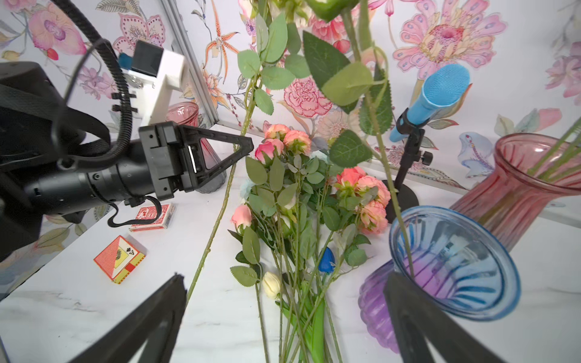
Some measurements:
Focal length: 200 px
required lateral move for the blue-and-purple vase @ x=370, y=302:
right
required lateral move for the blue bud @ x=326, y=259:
right
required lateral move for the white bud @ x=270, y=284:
left
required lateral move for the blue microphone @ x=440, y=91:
right
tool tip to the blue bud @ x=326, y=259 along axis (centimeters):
21.1
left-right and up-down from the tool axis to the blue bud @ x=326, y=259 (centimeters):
7.8 to the right, 21.6 down
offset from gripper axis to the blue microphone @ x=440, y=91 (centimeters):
20.6 to the right, 6.0 up
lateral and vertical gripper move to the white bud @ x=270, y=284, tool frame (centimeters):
2.6 to the left, 24.2 down
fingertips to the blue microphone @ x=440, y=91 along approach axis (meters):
0.225
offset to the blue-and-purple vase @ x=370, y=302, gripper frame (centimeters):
12.8 to the right, 20.7 down, 13.0 forward
